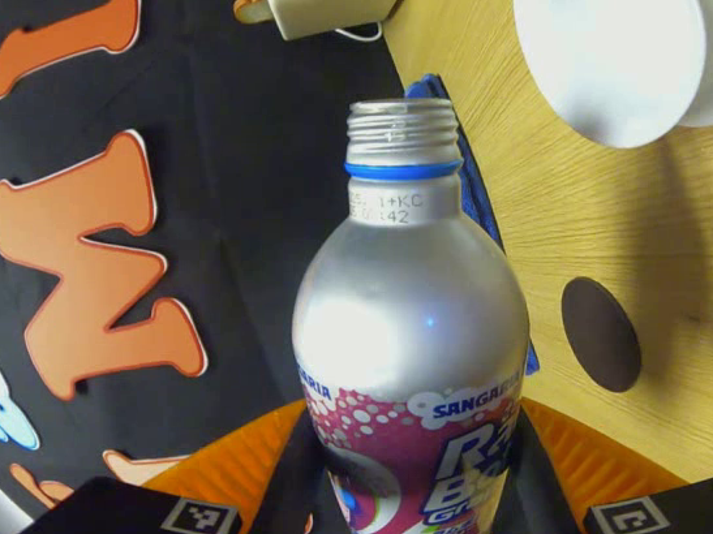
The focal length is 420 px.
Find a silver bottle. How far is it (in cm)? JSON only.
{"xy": [408, 308], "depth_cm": 8.5}
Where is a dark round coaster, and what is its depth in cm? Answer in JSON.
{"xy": [600, 334], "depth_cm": 28.5}
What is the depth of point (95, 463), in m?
0.48
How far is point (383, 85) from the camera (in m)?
0.59
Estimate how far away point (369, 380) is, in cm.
8.5
